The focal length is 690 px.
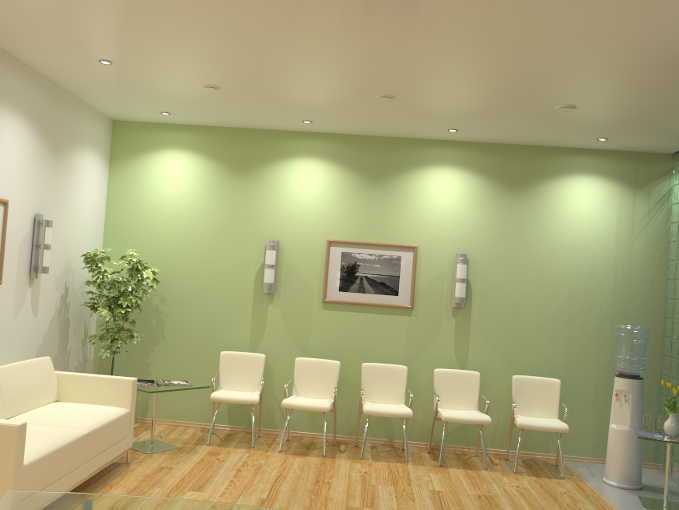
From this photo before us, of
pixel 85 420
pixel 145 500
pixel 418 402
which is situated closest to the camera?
pixel 145 500

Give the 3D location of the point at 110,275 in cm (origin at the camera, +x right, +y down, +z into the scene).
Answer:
(-228, 20, 683)

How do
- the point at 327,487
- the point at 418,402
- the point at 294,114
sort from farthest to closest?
the point at 418,402
the point at 294,114
the point at 327,487

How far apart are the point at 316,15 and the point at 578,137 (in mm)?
3745

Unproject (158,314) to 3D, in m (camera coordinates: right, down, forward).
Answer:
(-2.02, 0.66, 7.64)

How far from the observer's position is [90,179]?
286 inches

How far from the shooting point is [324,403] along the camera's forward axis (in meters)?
6.80

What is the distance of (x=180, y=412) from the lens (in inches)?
298

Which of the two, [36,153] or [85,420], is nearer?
[85,420]

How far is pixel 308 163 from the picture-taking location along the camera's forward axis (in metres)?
7.65

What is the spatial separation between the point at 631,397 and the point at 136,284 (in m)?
4.99

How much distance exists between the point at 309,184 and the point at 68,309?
112 inches

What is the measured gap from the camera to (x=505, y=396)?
24.4 feet

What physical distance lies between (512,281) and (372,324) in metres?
1.58

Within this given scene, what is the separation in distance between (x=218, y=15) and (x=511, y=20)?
1.83 metres

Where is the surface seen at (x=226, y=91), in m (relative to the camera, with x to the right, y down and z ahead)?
(-1.02, -1.47, 6.24)

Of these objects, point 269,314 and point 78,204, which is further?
point 269,314

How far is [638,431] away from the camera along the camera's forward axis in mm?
5992

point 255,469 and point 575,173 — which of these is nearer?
point 255,469

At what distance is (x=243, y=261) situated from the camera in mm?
7628

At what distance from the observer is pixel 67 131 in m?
6.64

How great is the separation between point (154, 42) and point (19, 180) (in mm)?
1813

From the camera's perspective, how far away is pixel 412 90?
5809 mm
